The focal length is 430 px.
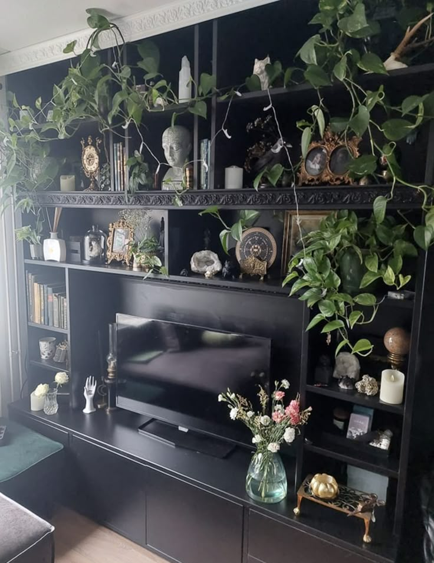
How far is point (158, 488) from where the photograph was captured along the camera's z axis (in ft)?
6.31

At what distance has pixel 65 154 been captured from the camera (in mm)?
2424

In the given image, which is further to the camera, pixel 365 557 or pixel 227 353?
pixel 227 353

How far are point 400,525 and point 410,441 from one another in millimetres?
312

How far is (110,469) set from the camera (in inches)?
82.0

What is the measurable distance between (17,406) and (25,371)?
27 cm

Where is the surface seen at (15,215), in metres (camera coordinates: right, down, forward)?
(-1.17, -0.38, 2.50)

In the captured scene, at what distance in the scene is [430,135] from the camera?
4.39 ft

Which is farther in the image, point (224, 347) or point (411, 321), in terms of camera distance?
point (224, 347)

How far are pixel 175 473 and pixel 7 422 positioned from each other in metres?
1.15

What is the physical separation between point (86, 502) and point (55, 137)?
1913 mm

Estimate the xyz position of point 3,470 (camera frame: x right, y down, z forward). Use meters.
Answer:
(-1.00, 0.88, 2.02)

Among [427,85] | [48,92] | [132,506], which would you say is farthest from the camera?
[48,92]

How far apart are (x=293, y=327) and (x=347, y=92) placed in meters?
0.97

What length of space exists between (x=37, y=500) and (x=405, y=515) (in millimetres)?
1706

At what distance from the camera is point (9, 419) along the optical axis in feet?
8.27

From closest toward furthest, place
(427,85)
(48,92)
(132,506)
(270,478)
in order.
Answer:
1. (427,85)
2. (270,478)
3. (132,506)
4. (48,92)

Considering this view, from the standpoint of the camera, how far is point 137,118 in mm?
1789

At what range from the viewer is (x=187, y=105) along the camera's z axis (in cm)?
174

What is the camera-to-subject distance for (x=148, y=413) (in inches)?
88.4

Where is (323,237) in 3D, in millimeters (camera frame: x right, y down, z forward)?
(366, -151, 1480)

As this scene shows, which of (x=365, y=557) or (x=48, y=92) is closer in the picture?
(x=365, y=557)

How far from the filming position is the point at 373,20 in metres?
1.46
